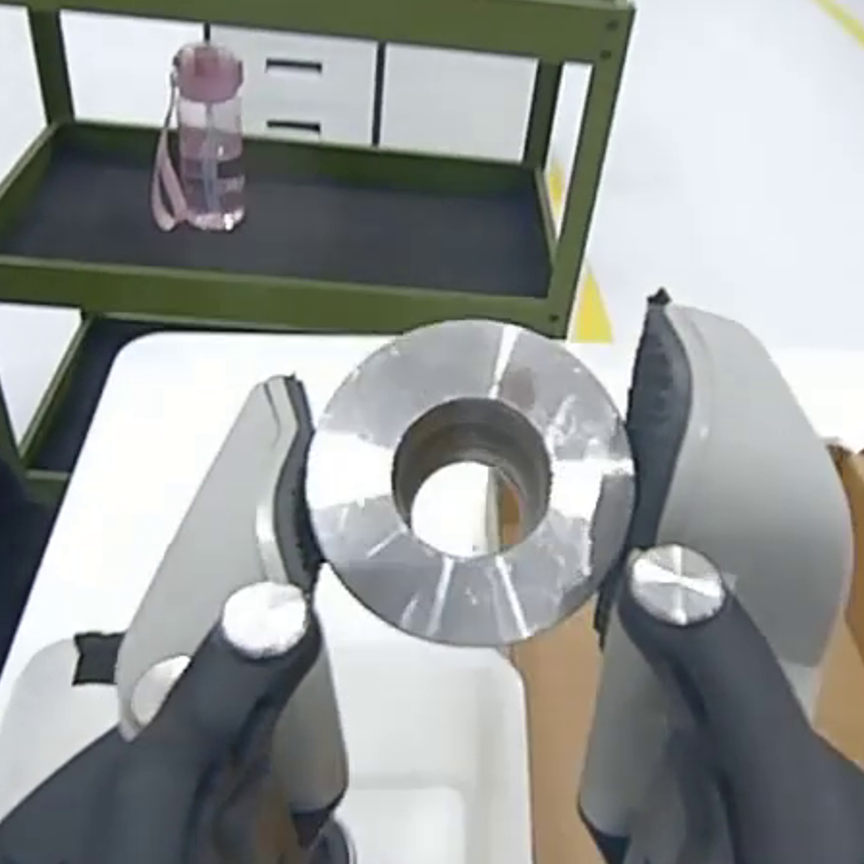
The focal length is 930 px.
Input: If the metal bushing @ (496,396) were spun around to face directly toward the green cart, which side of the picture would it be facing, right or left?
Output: Left
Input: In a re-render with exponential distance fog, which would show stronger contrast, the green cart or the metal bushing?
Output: The metal bushing
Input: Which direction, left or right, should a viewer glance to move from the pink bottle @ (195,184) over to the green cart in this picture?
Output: Right
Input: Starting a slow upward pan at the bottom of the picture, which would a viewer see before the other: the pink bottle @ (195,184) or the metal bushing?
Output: The metal bushing
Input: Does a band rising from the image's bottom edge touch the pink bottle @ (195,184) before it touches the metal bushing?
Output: No
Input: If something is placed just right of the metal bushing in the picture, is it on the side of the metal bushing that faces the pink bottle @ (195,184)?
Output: No
